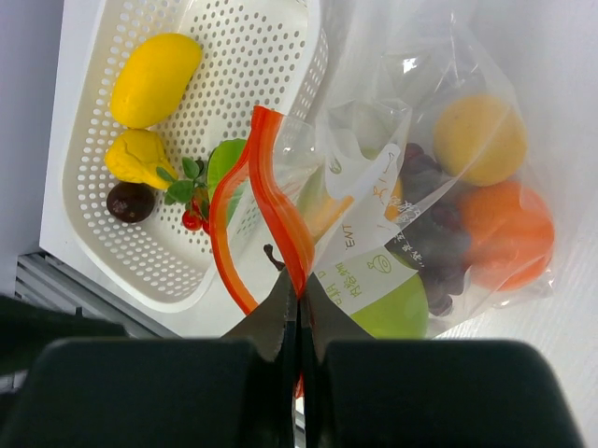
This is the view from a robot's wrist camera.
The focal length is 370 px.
(1) closer one? the spot at 13,209 / the spot at 509,315
Reply in plain English.
Solution: The spot at 509,315 sits closer.
(2) What depth does the camera see the spot at 374,56 at? Round it. Reply in plain English.
Solution: Roughly 34cm.
(3) The spot at 491,147 nearer to the lens than the spot at 163,216? True or false?
Solution: True.
(4) Range to the spot at 185,13? Round it. Reply in plain English.
Solution: Looks like 41cm.
(5) What's the distance from my viewpoint to the spot at 432,264? Round it. Reply in plain English.
Solution: Its depth is about 27cm.
